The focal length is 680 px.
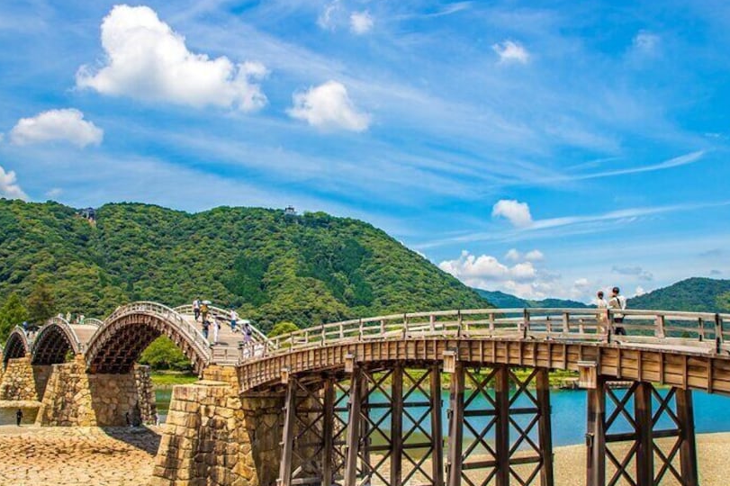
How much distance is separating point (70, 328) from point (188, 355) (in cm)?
2679

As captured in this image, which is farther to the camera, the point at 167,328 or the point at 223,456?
the point at 167,328

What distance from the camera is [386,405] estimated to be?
24.6 metres

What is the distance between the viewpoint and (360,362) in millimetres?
23355

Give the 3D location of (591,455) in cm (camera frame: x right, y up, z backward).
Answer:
(463, -435, -1387)

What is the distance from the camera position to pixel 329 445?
2649 cm

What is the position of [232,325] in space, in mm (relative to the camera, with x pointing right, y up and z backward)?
(-7707, -4807, -39522)

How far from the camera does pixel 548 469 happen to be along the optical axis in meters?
18.1

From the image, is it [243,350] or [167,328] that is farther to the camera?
[167,328]

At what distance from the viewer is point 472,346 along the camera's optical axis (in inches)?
746

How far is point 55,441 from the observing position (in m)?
43.7

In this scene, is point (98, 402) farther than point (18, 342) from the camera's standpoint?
No

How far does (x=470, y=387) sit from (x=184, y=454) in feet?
181

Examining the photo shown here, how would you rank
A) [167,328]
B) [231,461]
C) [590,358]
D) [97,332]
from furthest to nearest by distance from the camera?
1. [97,332]
2. [167,328]
3. [231,461]
4. [590,358]

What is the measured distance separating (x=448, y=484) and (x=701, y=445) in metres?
38.8

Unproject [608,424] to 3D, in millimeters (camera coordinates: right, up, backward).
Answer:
(5309, -3952, -14773)

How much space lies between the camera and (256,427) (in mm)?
29239

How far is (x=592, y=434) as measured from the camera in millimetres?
13867

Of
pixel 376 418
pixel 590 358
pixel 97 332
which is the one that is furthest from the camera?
pixel 376 418

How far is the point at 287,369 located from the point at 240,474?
16.9 ft

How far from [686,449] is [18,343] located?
8027cm

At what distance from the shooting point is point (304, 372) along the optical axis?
88.5ft

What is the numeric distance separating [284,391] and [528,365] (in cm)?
1547
